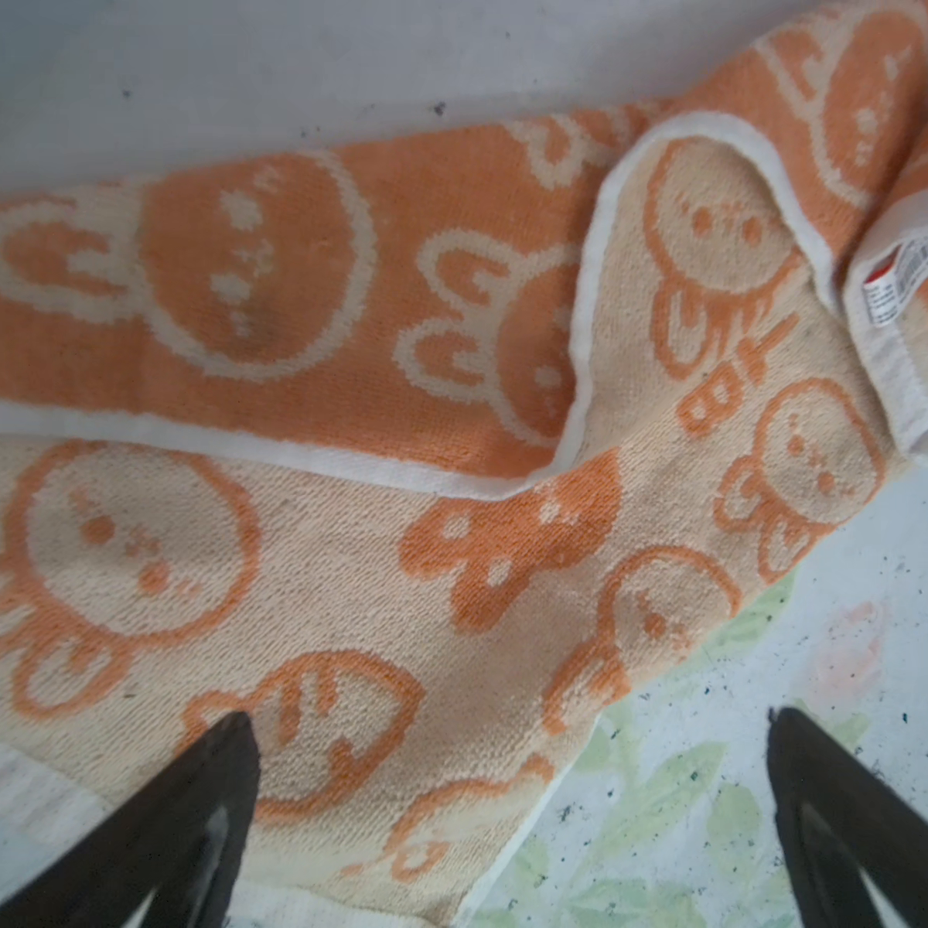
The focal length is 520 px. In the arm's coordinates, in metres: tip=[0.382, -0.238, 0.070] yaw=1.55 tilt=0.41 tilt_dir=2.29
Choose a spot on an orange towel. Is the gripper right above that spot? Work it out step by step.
Orange towel: pixel (449, 404)
Going straight down, the gripper lands at: (448, 600)
Error right in the image ≈ 0.001 m
Error up in the image ≈ 0.052 m
Image right, in the arm's axes = (cos(yaw), sin(yaw)) = (cos(1.55), sin(1.55)) = (0.021, 1.000)
Image up, in the arm's axes = (-sin(yaw), cos(yaw)) = (-1.000, 0.021)
Move = error right × image right + error up × image up = 0.001 × (0.021, 1.000) + 0.052 × (-1.000, 0.021) = (-0.052, 0.002) m
Target = tip + move = (0.382, -0.238) + (-0.052, 0.002) = (0.330, -0.236) m
Length of the move = √((-0.052)² + 0.002²) = 0.052 m
Lined up (within 0.02 m)? 0.052 ≥ 0.02, so no
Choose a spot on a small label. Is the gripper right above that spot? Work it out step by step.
Small label: pixel (923, 256)
Going straight down, the gripper lands at: (448, 600)
Error right in the image ≈ 0.140 m
Error up in the image ≈ 0.090 m
Image right, in the arm's axes = (cos(yaw), sin(yaw)) = (cos(1.55), sin(1.55)) = (0.021, 1.000)
Image up, in the arm's axes = (-sin(yaw), cos(yaw)) = (-1.000, 0.021)
Move = error right × image right + error up × image up = 0.140 × (0.021, 1.000) + 0.090 × (-1.000, 0.021) = (-0.087, 0.142) m
Target = tip + move = (0.382, -0.238) + (-0.087, 0.142) = (0.295, -0.096) m
Length of the move = √((-0.087)² + 0.142²) = 0.167 m
Lined up (within 0.02 m)? 0.167 ≥ 0.02, so no
